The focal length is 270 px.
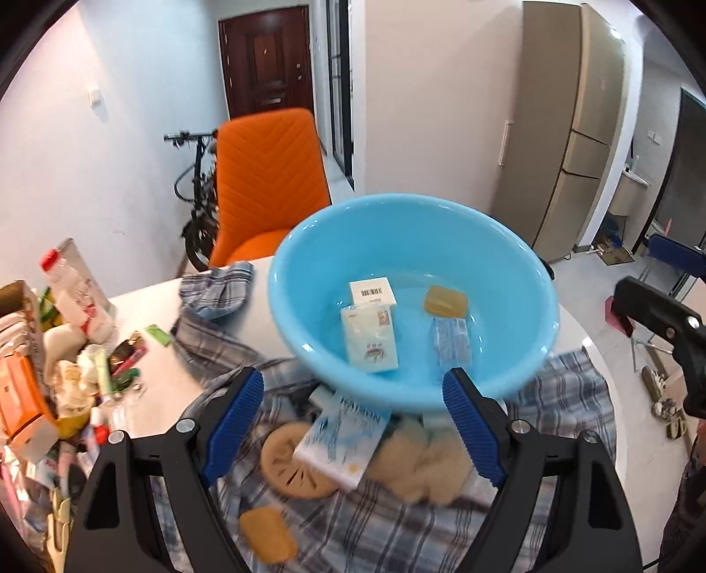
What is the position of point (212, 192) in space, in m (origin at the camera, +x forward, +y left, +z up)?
(1.424, 0.872, 0.650)

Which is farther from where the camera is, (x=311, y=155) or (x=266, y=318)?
(x=311, y=155)

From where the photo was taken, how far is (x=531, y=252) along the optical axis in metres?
0.276

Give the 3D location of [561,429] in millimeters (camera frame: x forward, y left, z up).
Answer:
(229, -254, -160)

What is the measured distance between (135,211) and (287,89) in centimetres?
303.1

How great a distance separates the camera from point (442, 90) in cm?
108.8

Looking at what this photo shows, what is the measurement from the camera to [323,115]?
2.839 m

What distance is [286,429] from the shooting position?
225 millimetres

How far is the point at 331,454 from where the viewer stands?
0.188m

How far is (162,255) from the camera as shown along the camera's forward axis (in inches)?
50.89

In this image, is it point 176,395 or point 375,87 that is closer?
point 176,395

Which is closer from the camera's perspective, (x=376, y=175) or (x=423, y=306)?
(x=423, y=306)

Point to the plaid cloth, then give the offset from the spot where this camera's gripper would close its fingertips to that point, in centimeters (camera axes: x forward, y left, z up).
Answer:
[569, 388], offset (13.3, -29.2, -8.7)

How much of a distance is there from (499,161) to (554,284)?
899 mm

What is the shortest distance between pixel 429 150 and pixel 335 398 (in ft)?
5.073

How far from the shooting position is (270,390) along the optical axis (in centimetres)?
24.3

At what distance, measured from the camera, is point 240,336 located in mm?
351

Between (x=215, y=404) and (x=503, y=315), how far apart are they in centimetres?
32.1
